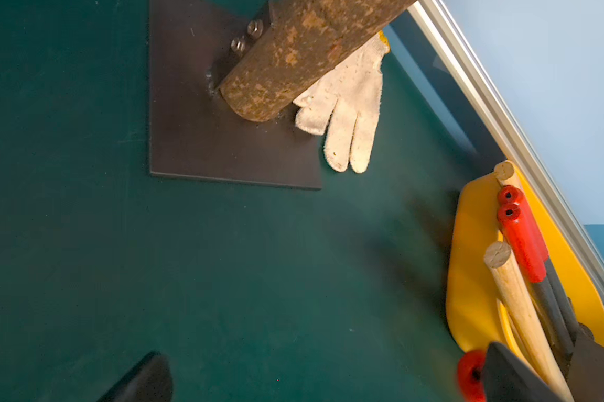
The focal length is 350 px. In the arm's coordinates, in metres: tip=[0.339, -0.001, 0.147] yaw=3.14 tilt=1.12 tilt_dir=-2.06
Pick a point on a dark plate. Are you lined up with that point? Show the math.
Dark plate: pixel (197, 139)
Where the gripper would land if lowered vertically: (145, 345)
Gap right in the image ≈ 0.009 m
Gap up in the image ≈ 0.115 m
Image right, in the arm's axes = (cos(yaw), sin(yaw)) = (cos(3.14), sin(3.14)) = (-1.000, 0.002)
Image up, in the arm's axes = (-sin(yaw), cos(yaw)) = (-0.002, -1.000)
Move = gap right × image right + gap up × image up = 0.009 × (-1.000, 0.002) + 0.115 × (-0.002, -1.000) = (-0.009, -0.115) m
New position = tip + move = (0.339, -0.001) + (-0.009, -0.115) = (0.330, -0.116) m
Distance to move = √((-0.009)² + (-0.115)²) = 0.115 m
Lined up (within 0.02 m)? 0.115 ≥ 0.02, so no
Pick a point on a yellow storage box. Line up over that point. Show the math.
Yellow storage box: pixel (469, 247)
Where the gripper would land if lowered vertically: (145, 345)
Gap right in the image ≈ 0.293 m
Gap up in the image ≈ 0.081 m
Image right, in the arm's axes = (cos(yaw), sin(yaw)) = (cos(3.14), sin(3.14)) = (-1.000, 0.002)
Image up, in the arm's axes = (-sin(yaw), cos(yaw)) = (-0.002, -1.000)
Move = gap right × image right + gap up × image up = 0.293 × (-1.000, 0.002) + 0.081 × (-0.002, -1.000) = (-0.293, -0.080) m
New position = tip + move = (0.339, -0.001) + (-0.293, -0.080) = (0.046, -0.081) m
Distance to move = √((-0.293)² + (-0.080)²) = 0.304 m
Already lined up (within 0.02 m)? 0.304 ≥ 0.02, so no
